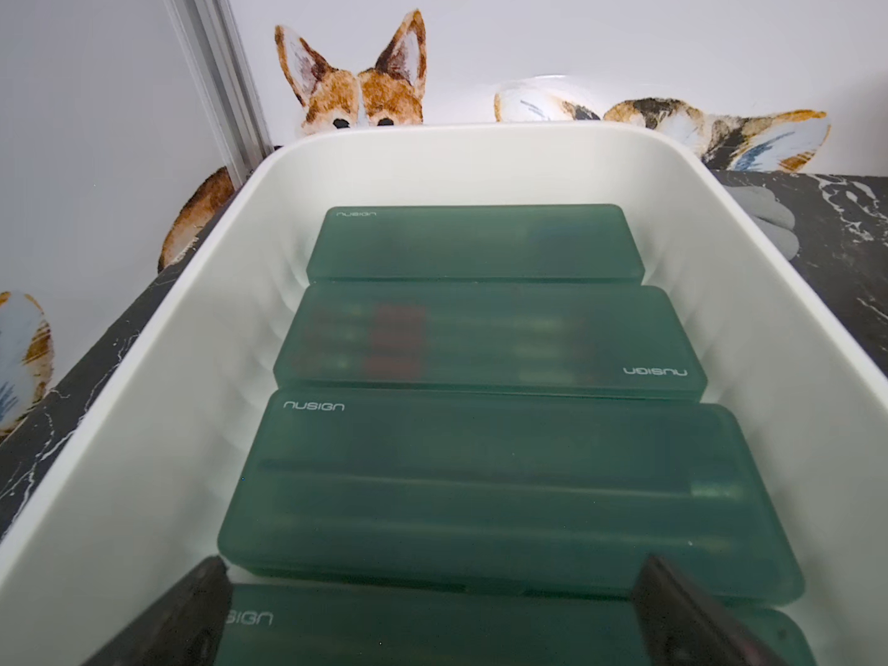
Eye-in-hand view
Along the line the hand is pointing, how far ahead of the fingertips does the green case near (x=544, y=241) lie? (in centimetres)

18.6 centimetres forward.

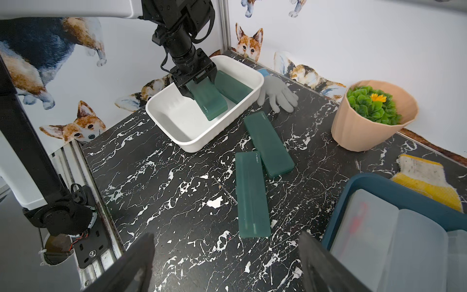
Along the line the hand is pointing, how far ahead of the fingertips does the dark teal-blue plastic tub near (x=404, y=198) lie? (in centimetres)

18.1 centimetres forward.

